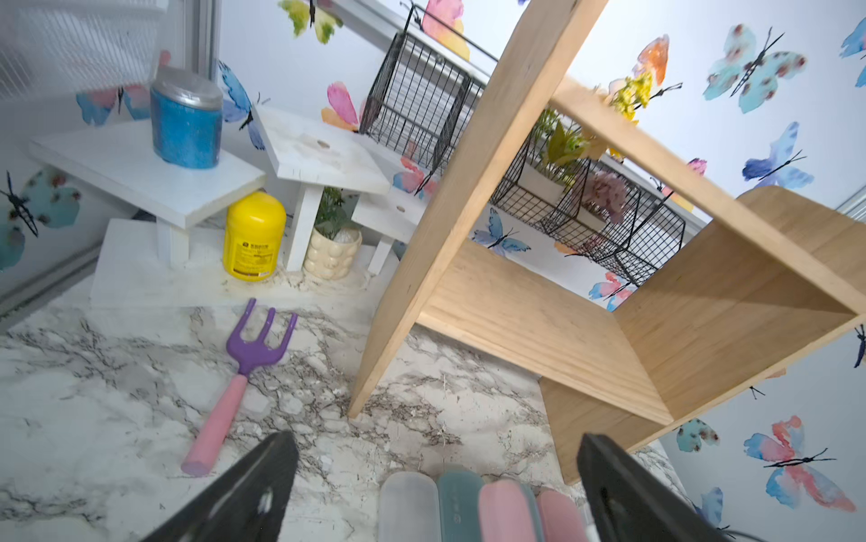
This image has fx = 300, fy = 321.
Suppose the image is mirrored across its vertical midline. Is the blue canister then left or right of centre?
right
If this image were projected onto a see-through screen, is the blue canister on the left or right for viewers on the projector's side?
left
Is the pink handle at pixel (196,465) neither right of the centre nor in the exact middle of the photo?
yes
